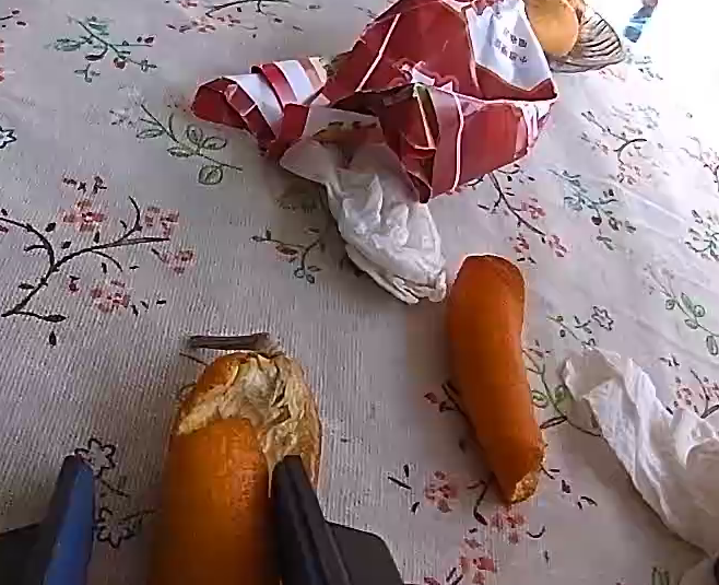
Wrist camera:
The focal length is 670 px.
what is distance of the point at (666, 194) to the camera approximately 12 inches
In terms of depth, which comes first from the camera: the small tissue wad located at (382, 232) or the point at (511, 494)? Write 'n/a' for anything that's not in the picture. the point at (511, 494)
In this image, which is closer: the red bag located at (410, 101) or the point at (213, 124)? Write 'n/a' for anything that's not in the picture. the red bag located at (410, 101)
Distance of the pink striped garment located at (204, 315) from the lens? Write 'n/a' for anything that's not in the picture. n/a
